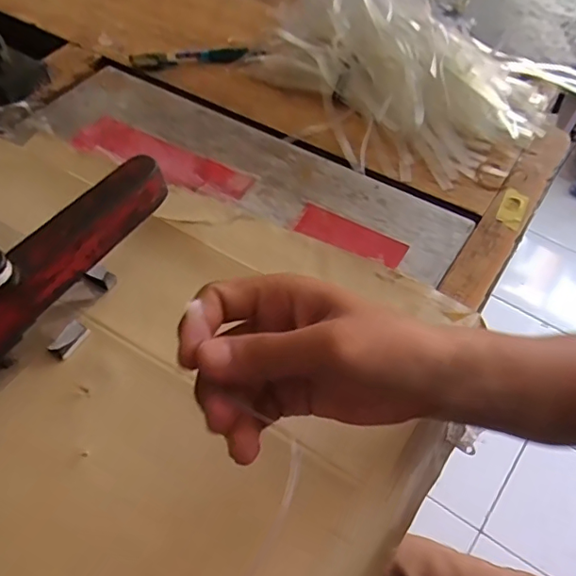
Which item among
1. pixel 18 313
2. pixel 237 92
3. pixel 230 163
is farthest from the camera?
pixel 237 92

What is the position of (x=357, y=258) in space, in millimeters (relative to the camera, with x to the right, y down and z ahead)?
(53, -21, 396)

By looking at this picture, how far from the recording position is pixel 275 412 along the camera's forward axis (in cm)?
27.5

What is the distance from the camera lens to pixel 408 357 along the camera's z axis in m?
0.239

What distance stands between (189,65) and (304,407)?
42.7cm

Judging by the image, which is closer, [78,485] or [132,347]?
[78,485]

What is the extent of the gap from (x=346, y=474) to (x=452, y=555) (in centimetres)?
28.1

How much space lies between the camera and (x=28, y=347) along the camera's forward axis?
36.5 centimetres

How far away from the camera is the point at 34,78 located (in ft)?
1.808

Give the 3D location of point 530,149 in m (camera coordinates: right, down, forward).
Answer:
(0.223, -0.127, 0.480)

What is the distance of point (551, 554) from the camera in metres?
1.107

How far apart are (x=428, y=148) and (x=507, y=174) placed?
0.073 m

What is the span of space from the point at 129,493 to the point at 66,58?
48.3 cm

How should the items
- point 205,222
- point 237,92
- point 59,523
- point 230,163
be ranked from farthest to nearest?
point 237,92 → point 230,163 → point 205,222 → point 59,523

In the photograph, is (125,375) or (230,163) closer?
(125,375)

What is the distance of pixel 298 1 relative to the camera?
59.2 cm

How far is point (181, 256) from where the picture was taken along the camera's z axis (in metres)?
0.404

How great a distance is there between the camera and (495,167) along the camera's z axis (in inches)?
18.26

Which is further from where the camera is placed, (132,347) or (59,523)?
(132,347)

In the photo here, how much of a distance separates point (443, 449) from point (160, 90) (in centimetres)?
42.8

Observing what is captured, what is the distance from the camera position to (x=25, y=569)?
273mm

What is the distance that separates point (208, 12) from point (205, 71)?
12.5 cm

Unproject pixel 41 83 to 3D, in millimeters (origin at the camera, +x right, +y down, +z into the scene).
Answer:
(-239, -198, 555)
